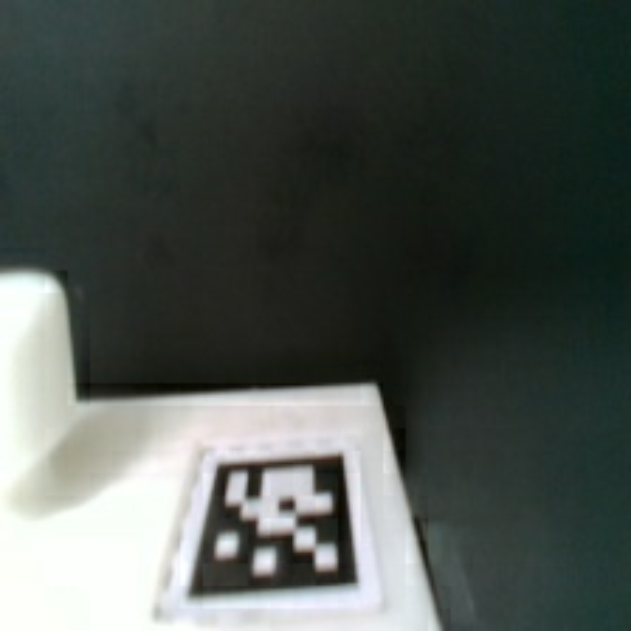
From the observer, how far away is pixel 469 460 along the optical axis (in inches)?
3.86

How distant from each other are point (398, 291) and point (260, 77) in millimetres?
36

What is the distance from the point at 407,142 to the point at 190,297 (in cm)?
4.7

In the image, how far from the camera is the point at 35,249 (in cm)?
8.8

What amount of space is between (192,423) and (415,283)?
0.152 feet

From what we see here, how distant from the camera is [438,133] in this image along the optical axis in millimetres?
87

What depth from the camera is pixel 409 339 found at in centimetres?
9.3

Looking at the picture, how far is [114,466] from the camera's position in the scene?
6.9 cm

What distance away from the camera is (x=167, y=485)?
0.216 feet

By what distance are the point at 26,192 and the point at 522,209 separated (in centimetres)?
9.7

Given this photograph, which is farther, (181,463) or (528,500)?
(528,500)

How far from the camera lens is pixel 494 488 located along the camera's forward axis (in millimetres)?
99

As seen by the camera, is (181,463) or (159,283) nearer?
(181,463)

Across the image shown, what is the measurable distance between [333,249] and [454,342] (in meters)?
0.028

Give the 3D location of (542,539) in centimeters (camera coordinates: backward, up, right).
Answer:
(-10.2, -2.9, 5.1)

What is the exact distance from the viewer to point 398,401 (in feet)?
0.312

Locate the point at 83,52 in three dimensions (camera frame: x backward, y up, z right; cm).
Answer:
(-8.2, 2.7, -4.4)

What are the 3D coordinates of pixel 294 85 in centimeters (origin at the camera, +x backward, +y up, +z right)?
(-8.5, 2.4, -0.5)

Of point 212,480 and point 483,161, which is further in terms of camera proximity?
point 483,161

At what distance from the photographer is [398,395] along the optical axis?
9.5 centimetres

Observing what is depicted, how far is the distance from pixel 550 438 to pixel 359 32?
64 millimetres
